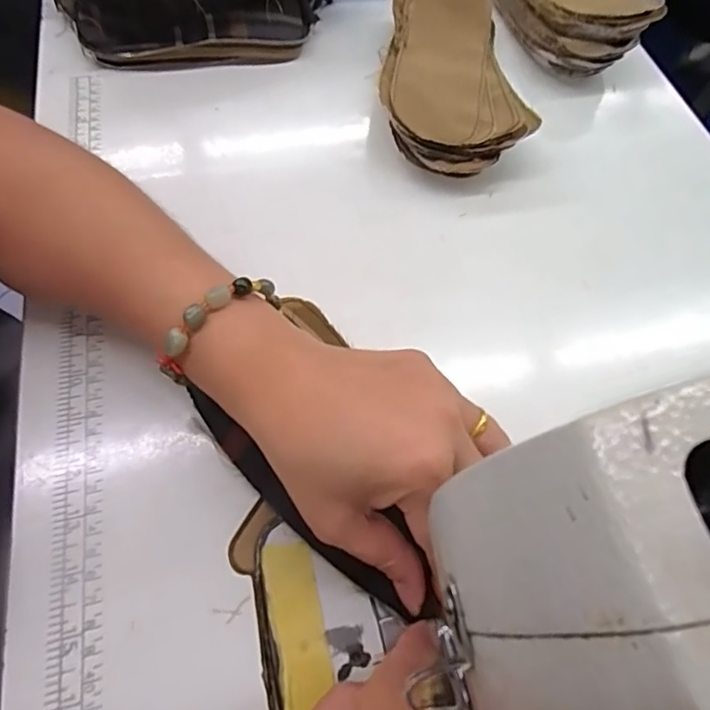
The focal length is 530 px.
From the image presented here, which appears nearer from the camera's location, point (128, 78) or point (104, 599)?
point (104, 599)

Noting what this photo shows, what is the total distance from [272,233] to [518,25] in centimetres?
30.1

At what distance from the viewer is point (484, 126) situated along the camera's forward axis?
37.8 centimetres

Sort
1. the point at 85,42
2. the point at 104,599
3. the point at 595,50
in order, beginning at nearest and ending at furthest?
the point at 104,599 → the point at 85,42 → the point at 595,50

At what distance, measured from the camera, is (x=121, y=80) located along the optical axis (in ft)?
1.303

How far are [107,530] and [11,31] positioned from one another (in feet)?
1.662

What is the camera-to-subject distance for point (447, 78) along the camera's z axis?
0.398m

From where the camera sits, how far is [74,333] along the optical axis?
30.9cm

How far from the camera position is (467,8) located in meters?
0.429

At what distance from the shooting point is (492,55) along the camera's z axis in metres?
0.419

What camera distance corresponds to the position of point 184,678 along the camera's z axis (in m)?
0.253

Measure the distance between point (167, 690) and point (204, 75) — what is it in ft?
1.351

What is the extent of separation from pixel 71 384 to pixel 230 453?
0.327 feet

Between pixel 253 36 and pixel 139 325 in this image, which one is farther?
pixel 253 36

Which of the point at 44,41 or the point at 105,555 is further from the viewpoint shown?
the point at 44,41

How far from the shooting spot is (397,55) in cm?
40.9

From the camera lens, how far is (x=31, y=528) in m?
0.266

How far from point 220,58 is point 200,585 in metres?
0.382

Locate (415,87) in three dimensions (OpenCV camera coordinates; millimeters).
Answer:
(46, -210, 395)

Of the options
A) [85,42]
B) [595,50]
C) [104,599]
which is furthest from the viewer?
[595,50]

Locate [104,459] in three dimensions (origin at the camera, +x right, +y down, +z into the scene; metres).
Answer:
(-0.133, 0.053, 0.285)

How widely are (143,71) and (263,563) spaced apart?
0.375 metres

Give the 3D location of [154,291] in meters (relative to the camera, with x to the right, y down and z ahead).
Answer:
(-0.096, -0.032, 0.249)
